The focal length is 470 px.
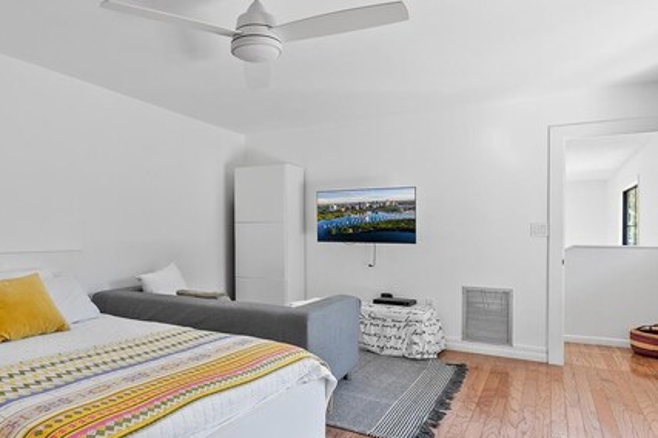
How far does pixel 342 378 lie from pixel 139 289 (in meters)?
1.89

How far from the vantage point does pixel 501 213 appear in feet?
15.3

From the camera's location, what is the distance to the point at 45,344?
2259 millimetres

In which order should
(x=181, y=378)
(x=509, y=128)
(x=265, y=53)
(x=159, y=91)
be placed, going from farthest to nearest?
(x=509, y=128), (x=159, y=91), (x=265, y=53), (x=181, y=378)

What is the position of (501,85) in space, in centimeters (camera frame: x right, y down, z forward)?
(138, -108, 414)

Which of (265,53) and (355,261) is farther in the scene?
(355,261)

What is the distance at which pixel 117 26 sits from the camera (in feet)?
8.84

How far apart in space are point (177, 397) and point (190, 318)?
163 cm

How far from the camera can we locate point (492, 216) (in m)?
4.71

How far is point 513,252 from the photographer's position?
462 centimetres

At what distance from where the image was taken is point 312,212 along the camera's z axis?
216 inches

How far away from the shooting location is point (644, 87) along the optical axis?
169 inches

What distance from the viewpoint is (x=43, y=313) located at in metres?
2.49

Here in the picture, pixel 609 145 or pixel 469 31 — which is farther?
pixel 609 145

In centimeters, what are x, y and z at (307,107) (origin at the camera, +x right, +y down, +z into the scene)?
(-23, -108, 464)

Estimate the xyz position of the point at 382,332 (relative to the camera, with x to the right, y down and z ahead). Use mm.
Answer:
(481, 1061, 4436)

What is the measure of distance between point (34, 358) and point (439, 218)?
152 inches

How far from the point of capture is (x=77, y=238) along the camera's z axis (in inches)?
140

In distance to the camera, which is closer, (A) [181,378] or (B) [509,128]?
(A) [181,378]

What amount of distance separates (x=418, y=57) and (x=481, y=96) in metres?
1.23

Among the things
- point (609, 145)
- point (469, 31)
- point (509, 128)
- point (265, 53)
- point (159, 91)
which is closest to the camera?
point (265, 53)

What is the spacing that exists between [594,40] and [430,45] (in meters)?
1.01

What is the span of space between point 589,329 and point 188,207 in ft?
14.4
